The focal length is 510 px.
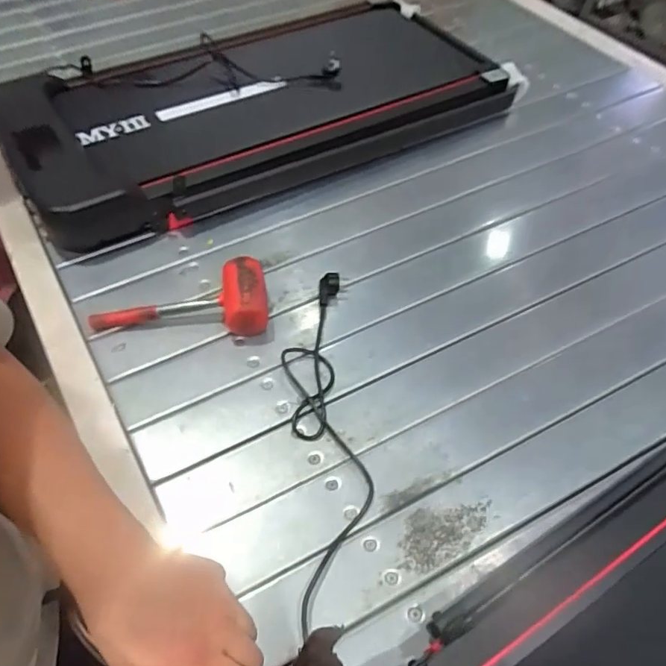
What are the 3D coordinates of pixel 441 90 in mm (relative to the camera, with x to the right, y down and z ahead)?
(253, -565, 1415)

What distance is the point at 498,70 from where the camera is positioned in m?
1.504

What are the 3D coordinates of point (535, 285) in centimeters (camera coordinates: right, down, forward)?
(37.5, -7.4, 103.9)

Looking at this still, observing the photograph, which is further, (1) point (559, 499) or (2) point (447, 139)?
(2) point (447, 139)

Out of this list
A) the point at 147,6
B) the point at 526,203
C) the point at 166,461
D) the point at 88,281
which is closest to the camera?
the point at 166,461

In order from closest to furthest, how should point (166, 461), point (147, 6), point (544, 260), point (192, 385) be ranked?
point (166, 461) → point (192, 385) → point (544, 260) → point (147, 6)

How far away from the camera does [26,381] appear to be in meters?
0.377

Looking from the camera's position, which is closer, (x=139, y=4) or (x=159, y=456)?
(x=159, y=456)

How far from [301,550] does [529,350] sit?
0.524 meters

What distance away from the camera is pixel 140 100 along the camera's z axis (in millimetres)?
1249

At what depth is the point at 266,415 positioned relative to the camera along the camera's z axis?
2.572 feet

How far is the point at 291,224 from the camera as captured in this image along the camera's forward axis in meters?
1.112

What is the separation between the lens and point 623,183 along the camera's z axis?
51.95 inches

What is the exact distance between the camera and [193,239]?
1.050m

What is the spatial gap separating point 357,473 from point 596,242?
745 mm

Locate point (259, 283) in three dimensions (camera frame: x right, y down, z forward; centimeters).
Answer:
(-12.6, -7.4, 86.6)

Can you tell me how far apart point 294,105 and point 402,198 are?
345 millimetres

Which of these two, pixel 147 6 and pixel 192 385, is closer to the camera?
pixel 192 385

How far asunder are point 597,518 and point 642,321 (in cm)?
46.4

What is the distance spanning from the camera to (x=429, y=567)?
2.113ft

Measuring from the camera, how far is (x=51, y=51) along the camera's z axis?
5.078 feet

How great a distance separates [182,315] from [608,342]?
74.9 centimetres

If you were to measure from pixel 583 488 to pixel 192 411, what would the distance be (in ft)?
1.963
